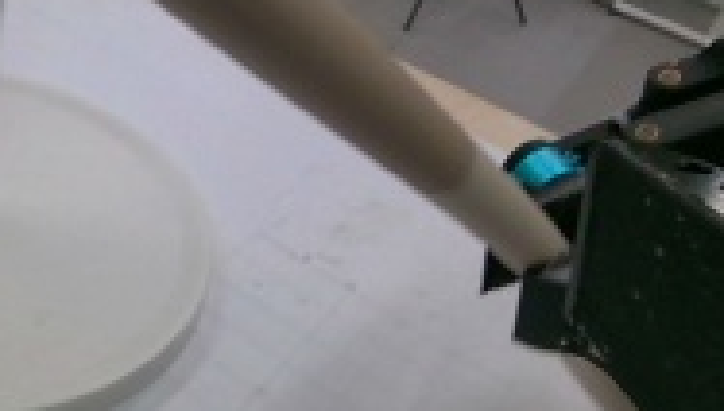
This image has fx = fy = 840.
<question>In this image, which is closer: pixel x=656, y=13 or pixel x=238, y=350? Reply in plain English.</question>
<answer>Pixel x=238, y=350 is nearer.</answer>
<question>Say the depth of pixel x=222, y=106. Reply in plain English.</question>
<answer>Approximately 18.0 inches.</answer>
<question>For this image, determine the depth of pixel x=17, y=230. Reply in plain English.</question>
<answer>It's 11.9 inches away.</answer>
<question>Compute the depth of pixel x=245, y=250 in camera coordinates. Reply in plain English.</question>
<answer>14.2 inches from the camera.</answer>
